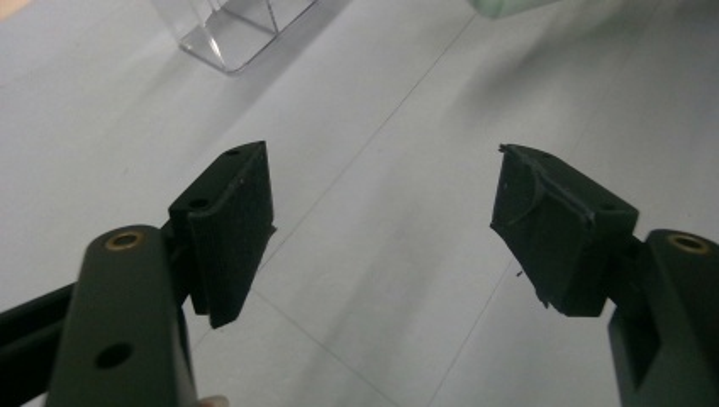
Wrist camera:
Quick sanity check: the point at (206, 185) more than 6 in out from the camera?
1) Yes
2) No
2
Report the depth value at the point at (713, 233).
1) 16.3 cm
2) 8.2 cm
1
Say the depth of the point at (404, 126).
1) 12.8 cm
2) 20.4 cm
2
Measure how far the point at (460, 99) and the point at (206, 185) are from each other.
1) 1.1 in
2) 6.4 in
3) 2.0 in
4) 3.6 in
2
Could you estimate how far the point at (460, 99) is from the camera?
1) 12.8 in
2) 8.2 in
2
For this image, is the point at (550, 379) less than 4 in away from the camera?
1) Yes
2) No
2
